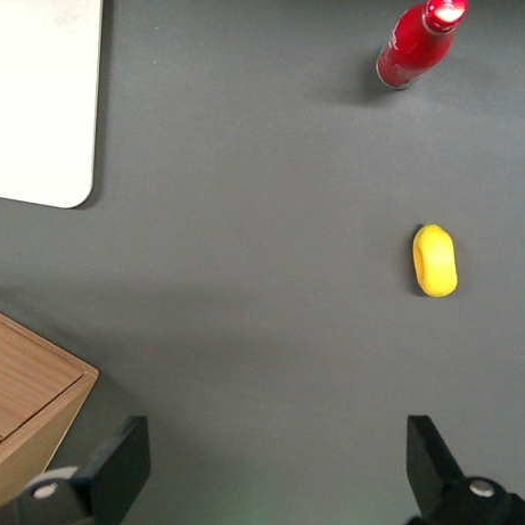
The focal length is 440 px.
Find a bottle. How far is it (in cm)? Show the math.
Location: (420, 42)
Edge pixels: (396, 26), (445, 53)
Size in the image = √((445 - 396)² + (53 - 26)²) = 56 px
Real size ≈ 4.8 cm
Depth = focal length · real size / size in the image = 440 · 4.8 / 56 = 37.7 cm
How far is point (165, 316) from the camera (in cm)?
55.9
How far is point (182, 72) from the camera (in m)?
0.491
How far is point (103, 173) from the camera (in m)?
0.519
